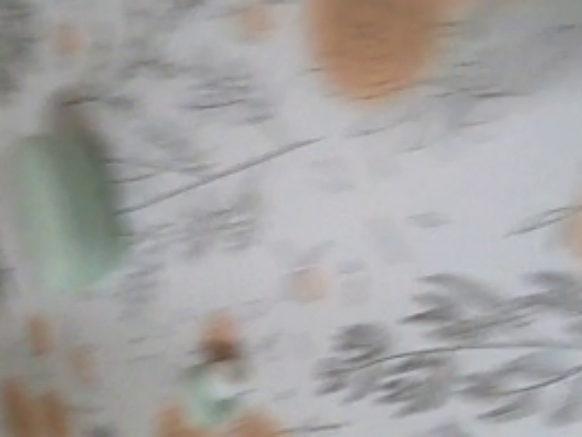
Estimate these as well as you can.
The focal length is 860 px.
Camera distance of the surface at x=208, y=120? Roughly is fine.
27 centimetres.
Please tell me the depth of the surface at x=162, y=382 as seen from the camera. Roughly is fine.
31 centimetres.
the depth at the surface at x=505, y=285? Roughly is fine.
20 centimetres.
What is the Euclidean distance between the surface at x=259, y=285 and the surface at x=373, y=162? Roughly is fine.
6 centimetres.
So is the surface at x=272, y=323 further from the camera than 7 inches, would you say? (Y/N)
Y.
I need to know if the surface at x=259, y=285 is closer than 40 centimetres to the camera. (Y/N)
Y.
